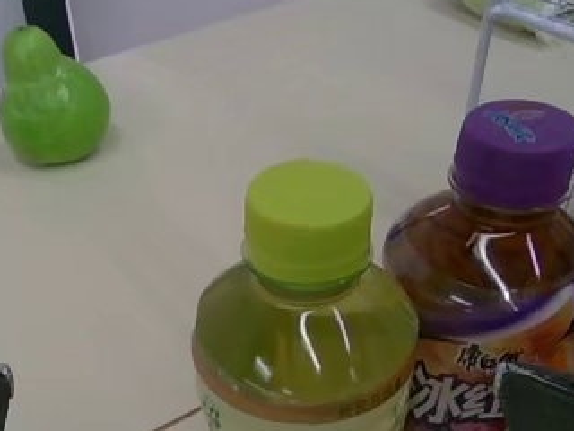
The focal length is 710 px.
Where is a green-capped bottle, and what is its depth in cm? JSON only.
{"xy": [304, 390], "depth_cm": 17.1}
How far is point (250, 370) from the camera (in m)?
0.176
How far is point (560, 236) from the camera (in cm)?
18.9
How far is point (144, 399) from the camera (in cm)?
32.4
